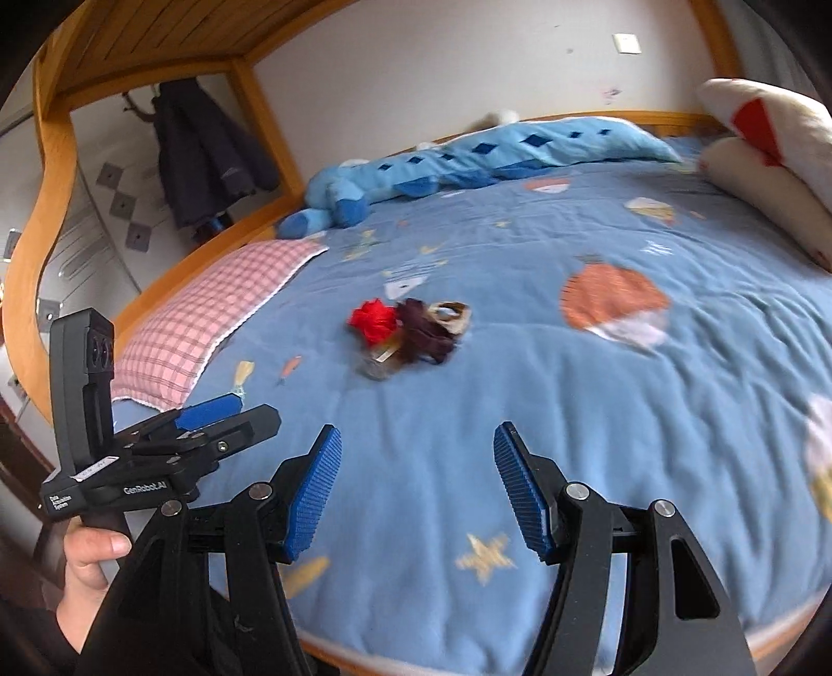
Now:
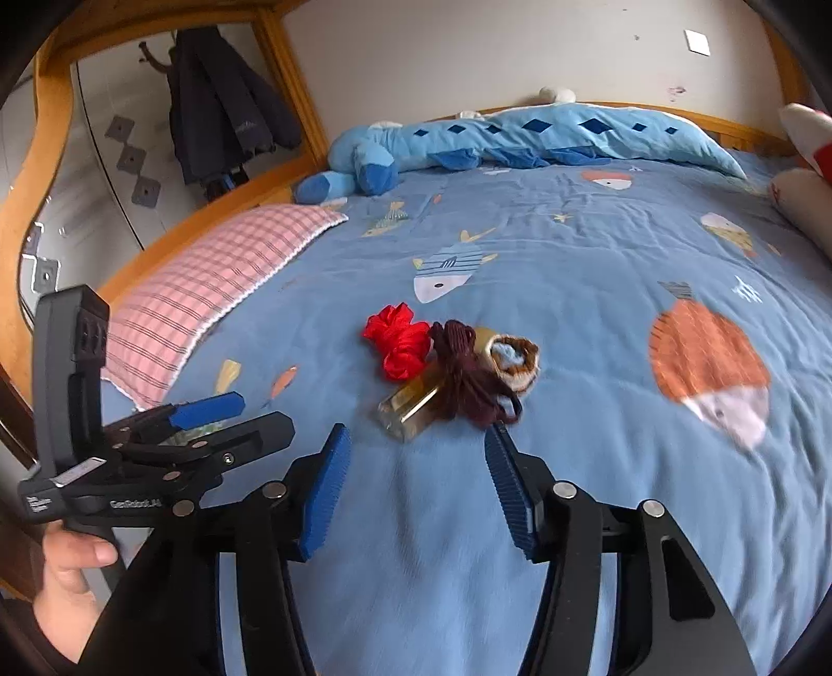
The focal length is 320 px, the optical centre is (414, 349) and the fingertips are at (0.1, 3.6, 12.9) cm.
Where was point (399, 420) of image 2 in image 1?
[378, 365]
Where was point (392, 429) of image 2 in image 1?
[374, 374]
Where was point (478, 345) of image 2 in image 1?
[427, 310]
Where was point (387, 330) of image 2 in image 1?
[366, 315]
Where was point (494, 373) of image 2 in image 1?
[437, 323]
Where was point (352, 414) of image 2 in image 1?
[345, 375]
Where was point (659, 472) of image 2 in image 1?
[565, 371]
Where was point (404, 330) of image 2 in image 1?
[378, 313]
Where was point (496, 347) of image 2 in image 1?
[439, 309]
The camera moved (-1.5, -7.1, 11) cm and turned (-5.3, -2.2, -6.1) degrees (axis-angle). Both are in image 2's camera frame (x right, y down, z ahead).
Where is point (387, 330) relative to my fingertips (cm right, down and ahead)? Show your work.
In image 1: (366, 315)
Lens distortion: small
With the camera's turn undone = (366, 315) rotated by (5.3, 2.2, 6.1) degrees = (383, 281)
Shift in y = 281 - 330 = -49 px
Pixels from centre = 281 - 349 = -68 px
Depth = (focal length * move down - pixels from centre * move ahead) / shift = (320 * (-7.1) - (-68) * 11) / (-49) = (-2272 - (-748)) / (-49) = -1524 / (-49) = 31.1 cm
Right of the camera = (x - centre x) * depth / focal length = (387 - 414) * 31.1 / 320 = -2.6 cm
Down from the camera = (y - centre y) * depth / focal length = (330 - 349) * 31.1 / 320 = -1.8 cm
Offset = (right, down, depth) - fingertips = (-2.6, -1.8, 31.1) - (0.1, 3.6, 12.9) = (-2.7, -5.4, 18.2) cm
If I closed now, would that point be between the fingertips? no
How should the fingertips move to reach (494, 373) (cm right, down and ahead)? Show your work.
In image 1: (437, 323)
Lens distortion: small
With the camera's turn undone = (437, 323) rotated by (5.3, 2.2, 6.1) degrees = (454, 296)
Shift in y = 296 - 373 = -77 px
Pixels from centre = 296 - 349 = -53 px
Depth = (focal length * move down - pixels from centre * move ahead) / shift = (320 * (-7.1) - (-53) * 11) / (-77) = (-2272 - (-583)) / (-77) = -1689 / (-77) = 21.9 cm
Right of the camera = (x - centre x) * depth / focal length = (494 - 414) * 21.9 / 320 = 5.5 cm
Down from the camera = (y - centre y) * depth / focal length = (373 - 349) * 21.9 / 320 = 1.6 cm
Offset = (right, down, depth) - fingertips = (5.5, 1.6, 21.9) - (0.1, 3.6, 12.9) = (5.4, -2.0, 9.0) cm
If I closed now, would that point be between the fingertips? no
